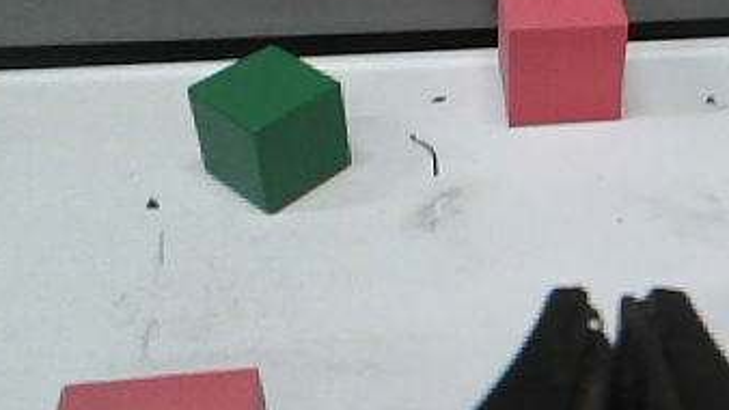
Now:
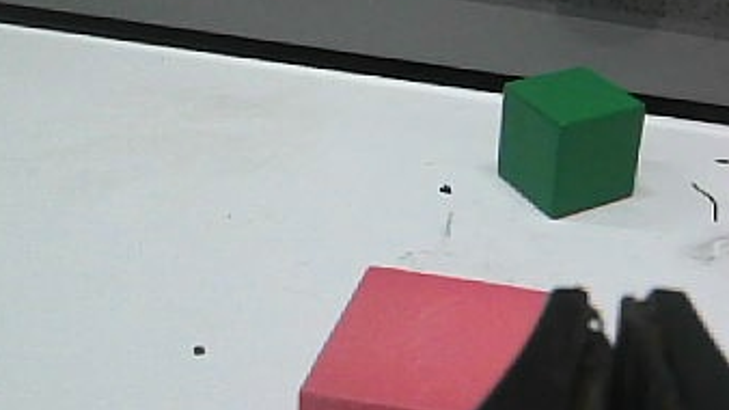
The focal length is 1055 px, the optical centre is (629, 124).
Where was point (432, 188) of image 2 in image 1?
[138, 206]
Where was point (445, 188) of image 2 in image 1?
[151, 203]
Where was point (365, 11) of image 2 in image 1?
[20, 5]
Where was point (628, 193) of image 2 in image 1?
[346, 163]
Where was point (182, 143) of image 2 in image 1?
out of view
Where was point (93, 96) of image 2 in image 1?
out of view
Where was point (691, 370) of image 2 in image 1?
on the gripper
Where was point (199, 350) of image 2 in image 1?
out of view
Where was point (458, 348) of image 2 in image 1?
out of view
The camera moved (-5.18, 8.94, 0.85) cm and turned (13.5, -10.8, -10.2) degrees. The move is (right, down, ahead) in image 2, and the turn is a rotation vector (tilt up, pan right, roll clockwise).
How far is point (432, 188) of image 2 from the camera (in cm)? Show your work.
Same point in image 1: (138, 206)
Lens distortion: small
Corrected for the turn = (138, 206) rotated by (-13.5, 10.8, 10.2) degrees = (322, 380)
Parallax in y = 380 - 188 = 192 px
Pixels from centre = 380 - 124 = 256 px
Depth = (focal length · move down - pixels from centre · move ahead) / parallax = (1055 · 8.94 - 256 · 0.85) / 192 = (9431.7 - 217.6) / 192 = 9214.1 / 192 = 48.0 cm
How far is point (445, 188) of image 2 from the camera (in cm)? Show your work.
Same point in image 1: (151, 203)
Lens distortion: small
Corrected for the turn = (151, 203) rotated by (-13.5, 10.8, 10.2) degrees = (334, 380)
Parallax in y = 380 - 188 = 192 px
Pixels from centre = 380 - 124 = 256 px
Depth = (focal length · move down - pixels from centre · move ahead) / parallax = (1055 · 8.94 - 256 · 0.85) / 192 = (9431.7 - 217.6) / 192 = 9214.1 / 192 = 48.0 cm
